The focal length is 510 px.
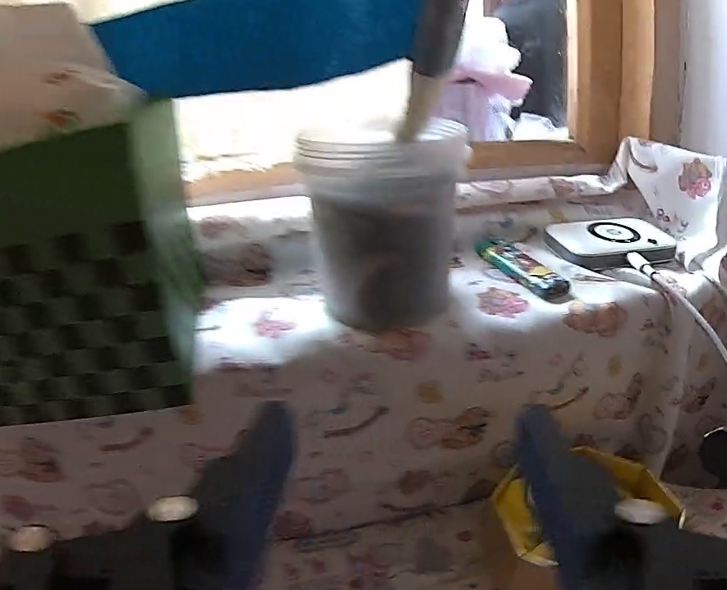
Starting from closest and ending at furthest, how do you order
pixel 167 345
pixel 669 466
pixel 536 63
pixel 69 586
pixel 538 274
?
pixel 69 586, pixel 167 345, pixel 538 274, pixel 669 466, pixel 536 63

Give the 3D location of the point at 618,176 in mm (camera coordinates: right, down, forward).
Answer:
(227, -106, 402)

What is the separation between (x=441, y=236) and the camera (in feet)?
0.899

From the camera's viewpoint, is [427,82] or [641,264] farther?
[641,264]

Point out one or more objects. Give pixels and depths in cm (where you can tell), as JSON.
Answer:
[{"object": "clear plastic cup", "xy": [383, 226]}, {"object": "green checkered tissue box", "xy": [25, 293], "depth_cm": 18.3}, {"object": "lighter", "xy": [523, 268], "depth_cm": 31.9}]

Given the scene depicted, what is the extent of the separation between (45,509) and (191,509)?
0.913 feet

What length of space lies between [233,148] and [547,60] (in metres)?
0.317

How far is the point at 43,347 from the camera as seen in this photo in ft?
0.646

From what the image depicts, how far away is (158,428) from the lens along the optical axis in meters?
0.255

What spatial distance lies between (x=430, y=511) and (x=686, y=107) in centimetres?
40.4

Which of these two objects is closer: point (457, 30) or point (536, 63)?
point (457, 30)

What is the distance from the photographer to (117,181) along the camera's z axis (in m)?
0.175

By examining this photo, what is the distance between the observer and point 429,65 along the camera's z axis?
22.8 cm

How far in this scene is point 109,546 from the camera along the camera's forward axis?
0.228 ft

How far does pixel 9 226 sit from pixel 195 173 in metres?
0.205

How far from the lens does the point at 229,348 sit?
0.269 m

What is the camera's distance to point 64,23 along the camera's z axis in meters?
0.189

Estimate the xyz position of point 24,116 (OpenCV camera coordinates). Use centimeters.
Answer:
(-14.3, -7.2, 16.6)
